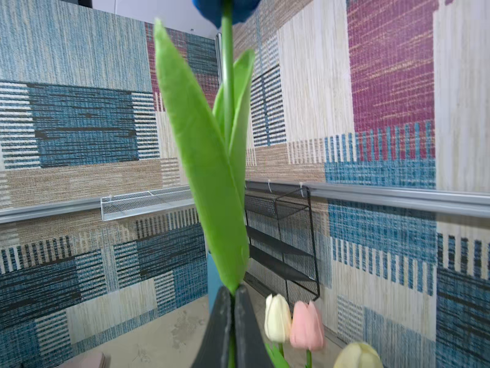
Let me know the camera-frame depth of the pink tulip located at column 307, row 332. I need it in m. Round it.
Close to 0.21 meters.
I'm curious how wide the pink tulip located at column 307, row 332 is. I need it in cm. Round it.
About 3 centimeters, judging by the image.
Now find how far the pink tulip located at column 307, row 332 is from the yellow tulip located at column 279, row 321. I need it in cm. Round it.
Just about 3 centimeters.
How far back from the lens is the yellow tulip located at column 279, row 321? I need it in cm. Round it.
It's 23 centimeters away.
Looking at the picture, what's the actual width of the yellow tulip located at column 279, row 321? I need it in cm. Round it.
3 centimeters
